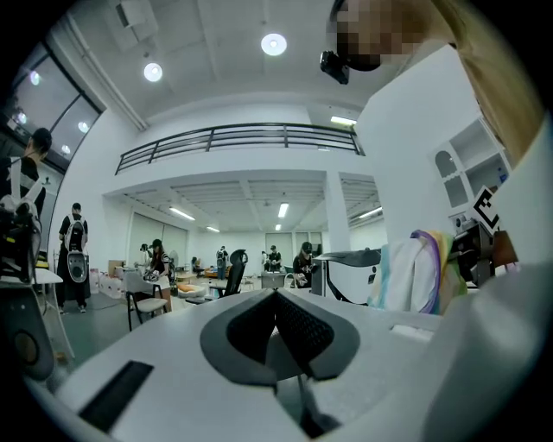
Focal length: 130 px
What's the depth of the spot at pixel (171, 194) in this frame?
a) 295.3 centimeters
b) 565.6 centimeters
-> a
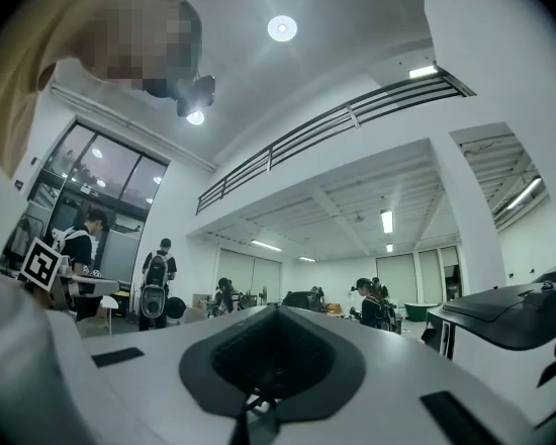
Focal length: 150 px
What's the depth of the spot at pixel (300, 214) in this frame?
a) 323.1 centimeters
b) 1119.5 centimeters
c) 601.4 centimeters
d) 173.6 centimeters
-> a
